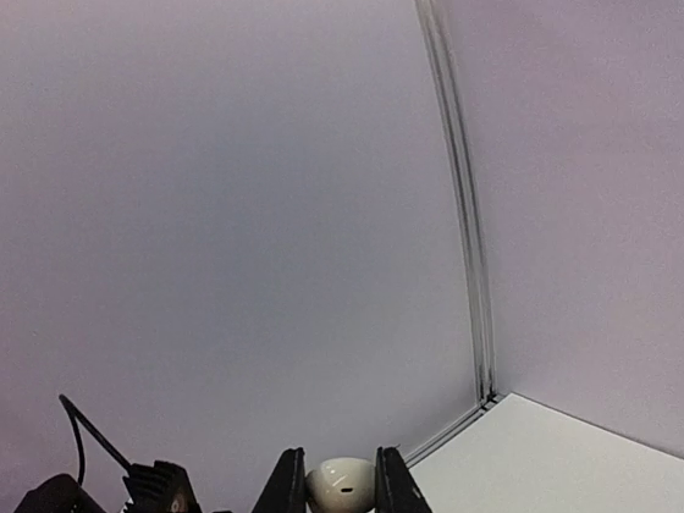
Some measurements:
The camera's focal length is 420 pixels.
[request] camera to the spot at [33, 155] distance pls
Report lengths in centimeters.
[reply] 37.4 cm.
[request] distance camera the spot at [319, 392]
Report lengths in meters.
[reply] 0.618 m.
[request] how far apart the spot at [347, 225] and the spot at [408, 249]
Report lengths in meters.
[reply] 0.128 m.
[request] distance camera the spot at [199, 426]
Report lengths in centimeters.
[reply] 52.0 cm.
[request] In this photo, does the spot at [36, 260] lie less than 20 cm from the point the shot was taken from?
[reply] Nope.
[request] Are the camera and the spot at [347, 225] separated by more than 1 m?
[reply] Nope.
